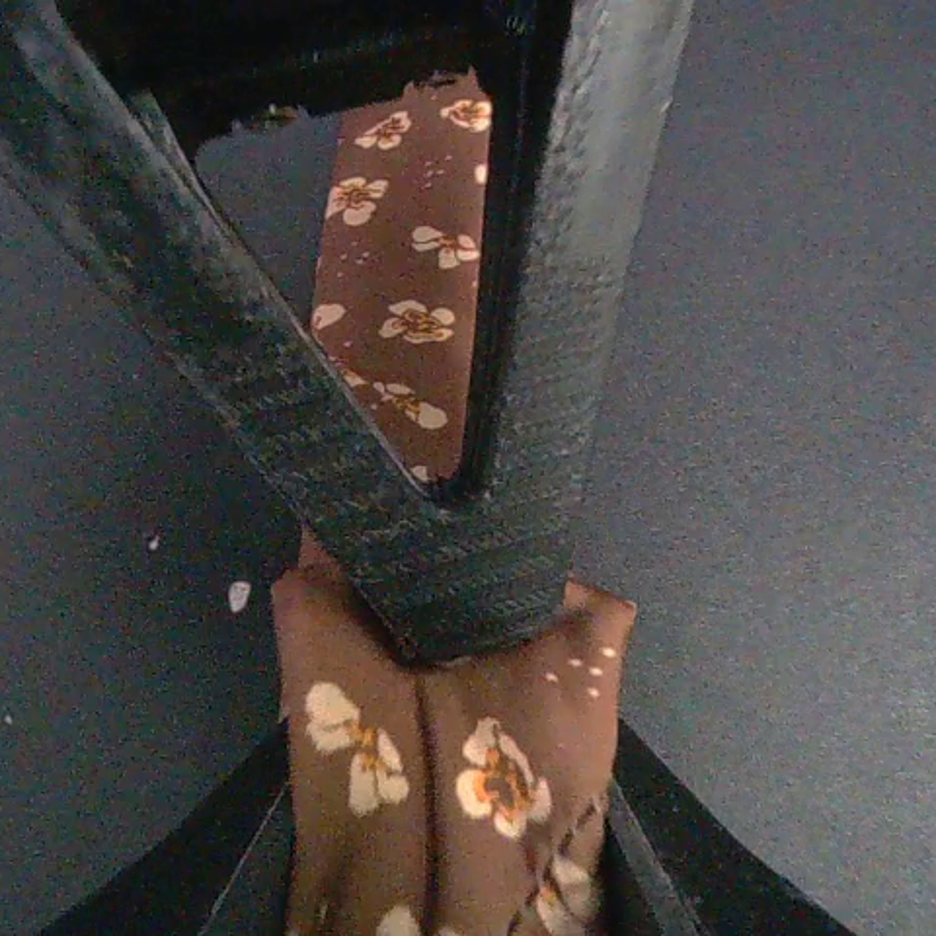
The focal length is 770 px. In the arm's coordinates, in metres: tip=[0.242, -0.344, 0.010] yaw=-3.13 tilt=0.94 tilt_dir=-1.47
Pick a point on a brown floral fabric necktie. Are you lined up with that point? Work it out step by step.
Brown floral fabric necktie: pixel (398, 252)
Going straight down, the gripper lands at: (453, 738)
Offset right in the picture ≈ -0.007 m
Offset up in the picture ≈ 0.068 m
Picture right, in the arm's axes = (cos(yaw), sin(yaw)) = (cos(-3.13), sin(-3.13)) = (-1.000, -0.012)
Picture up, in the arm's axes = (-sin(yaw), cos(yaw)) = (0.012, -1.000)
Move = offset right × picture right + offset up × picture up = -0.007 × (-1.000, -0.012) + 0.068 × (0.012, -1.000) = (0.008, -0.068) m
Target = tip + move = (0.242, -0.344) + (0.008, -0.068) = (0.250, -0.412) m
Distance to move = √(0.008² + (-0.068)²) = 0.068 m
Lined up (within 0.02 m)? 0.068 ≥ 0.02, so no
